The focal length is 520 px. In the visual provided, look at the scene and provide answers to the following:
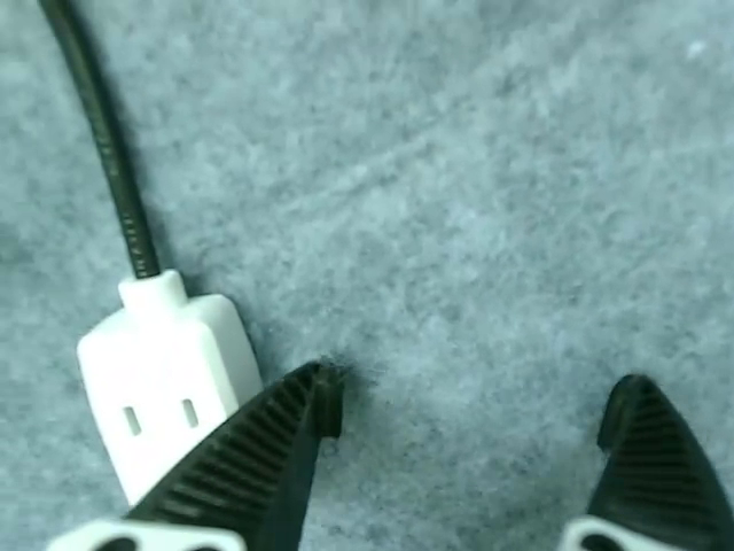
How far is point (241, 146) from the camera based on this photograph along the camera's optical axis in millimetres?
101

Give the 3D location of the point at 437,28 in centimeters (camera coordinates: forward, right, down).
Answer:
(9.2, 1.0, -4.4)

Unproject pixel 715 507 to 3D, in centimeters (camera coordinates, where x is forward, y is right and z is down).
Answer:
(7.7, 5.0, 3.5)

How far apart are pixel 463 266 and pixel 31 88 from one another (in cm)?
9.1

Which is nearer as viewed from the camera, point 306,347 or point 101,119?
point 101,119

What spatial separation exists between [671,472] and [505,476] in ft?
0.163

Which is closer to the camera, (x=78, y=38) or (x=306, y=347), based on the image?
(x=78, y=38)

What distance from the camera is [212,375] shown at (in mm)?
106

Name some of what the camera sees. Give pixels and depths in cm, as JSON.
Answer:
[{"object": "white outlet socket", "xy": [165, 372], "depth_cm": 10.5}]

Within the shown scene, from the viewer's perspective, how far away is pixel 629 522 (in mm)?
75

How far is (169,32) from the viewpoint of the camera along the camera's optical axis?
0.094 meters

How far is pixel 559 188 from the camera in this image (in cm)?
10.1

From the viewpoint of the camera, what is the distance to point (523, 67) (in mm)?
94

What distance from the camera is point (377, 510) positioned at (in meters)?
0.135

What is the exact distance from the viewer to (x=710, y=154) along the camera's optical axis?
97 mm

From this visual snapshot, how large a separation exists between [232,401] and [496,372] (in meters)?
0.058

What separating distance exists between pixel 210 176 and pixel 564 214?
0.233 ft
